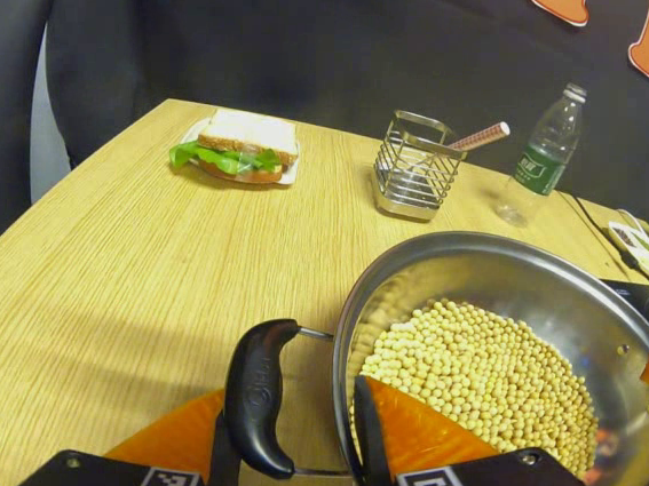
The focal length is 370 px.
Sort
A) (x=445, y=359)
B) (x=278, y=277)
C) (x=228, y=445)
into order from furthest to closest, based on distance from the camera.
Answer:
(x=278, y=277)
(x=445, y=359)
(x=228, y=445)

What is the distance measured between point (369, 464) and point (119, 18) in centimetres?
77.0

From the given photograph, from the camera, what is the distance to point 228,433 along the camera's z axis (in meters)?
0.097

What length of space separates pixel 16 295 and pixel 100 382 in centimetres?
9.3

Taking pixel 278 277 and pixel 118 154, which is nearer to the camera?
pixel 278 277

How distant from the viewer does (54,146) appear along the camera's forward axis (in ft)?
1.807

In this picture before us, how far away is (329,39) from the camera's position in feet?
1.793

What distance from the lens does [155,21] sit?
0.502 m

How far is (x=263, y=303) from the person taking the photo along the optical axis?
0.249 meters

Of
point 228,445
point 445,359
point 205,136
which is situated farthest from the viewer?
point 205,136

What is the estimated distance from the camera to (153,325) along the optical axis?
205mm

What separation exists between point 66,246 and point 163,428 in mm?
200

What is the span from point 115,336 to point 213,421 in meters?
0.121

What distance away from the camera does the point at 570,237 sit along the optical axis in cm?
47.6

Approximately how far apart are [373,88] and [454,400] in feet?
1.956

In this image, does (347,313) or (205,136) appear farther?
(205,136)

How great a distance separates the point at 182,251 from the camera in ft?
0.868

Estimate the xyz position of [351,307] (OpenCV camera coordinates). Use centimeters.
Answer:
(1.3, 3.3, 16.4)

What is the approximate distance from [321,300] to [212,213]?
132mm

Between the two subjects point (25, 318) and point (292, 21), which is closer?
point (25, 318)

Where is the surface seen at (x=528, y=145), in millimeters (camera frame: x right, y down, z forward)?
(280, -142, 425)

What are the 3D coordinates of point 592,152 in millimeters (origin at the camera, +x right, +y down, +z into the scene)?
(595, -206, 622)

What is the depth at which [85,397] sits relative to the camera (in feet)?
0.491
